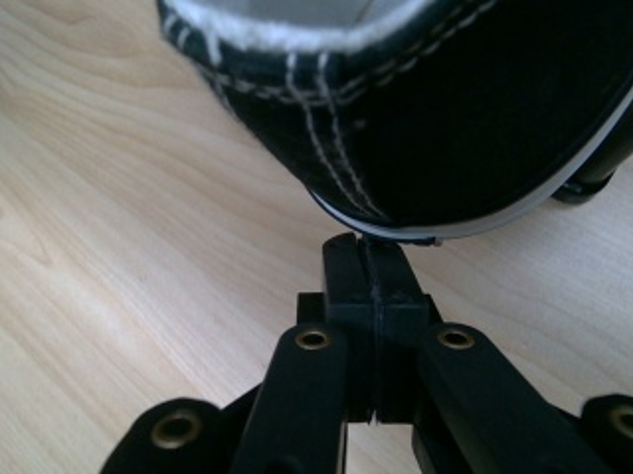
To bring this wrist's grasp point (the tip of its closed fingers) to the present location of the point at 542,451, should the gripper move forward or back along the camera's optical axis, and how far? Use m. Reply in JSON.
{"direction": "back", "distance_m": 0.063}

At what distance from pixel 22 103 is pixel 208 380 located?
216mm

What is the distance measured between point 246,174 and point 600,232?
0.176m

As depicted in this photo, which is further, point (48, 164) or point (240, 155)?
point (48, 164)

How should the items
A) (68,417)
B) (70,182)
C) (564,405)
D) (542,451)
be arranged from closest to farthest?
(542,451)
(564,405)
(68,417)
(70,182)

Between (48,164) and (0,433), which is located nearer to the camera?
(0,433)

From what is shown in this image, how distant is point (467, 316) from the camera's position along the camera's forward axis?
19.6 centimetres

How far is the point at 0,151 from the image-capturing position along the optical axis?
0.888 feet

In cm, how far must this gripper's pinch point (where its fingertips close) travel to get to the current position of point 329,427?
6.2

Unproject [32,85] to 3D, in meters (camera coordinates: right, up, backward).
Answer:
(-0.183, 0.098, -0.278)

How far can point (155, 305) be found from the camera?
0.742 feet

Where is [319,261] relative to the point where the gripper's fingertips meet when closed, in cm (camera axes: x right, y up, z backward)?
(-0.9, -0.6, -10.4)

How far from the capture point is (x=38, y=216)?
0.831 feet

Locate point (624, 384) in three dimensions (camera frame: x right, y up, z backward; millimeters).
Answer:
(130, -62, -178)

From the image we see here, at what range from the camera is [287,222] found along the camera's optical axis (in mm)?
223

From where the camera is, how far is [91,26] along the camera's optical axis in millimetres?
281

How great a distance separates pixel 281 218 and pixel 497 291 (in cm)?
11.1

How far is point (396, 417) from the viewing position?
8.0 cm

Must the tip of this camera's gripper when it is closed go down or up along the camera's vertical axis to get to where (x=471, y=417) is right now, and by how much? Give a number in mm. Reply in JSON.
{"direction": "down", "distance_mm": 17}

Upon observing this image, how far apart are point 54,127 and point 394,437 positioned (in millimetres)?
263

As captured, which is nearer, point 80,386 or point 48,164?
point 80,386

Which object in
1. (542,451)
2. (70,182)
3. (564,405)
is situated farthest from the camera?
(70,182)

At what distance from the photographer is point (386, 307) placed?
0.077 m

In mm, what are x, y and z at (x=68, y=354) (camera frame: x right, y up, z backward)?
(-131, -62, -229)

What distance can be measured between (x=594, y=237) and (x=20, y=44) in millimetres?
363

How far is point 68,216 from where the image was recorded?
0.249m

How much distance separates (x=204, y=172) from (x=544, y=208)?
0.175 meters
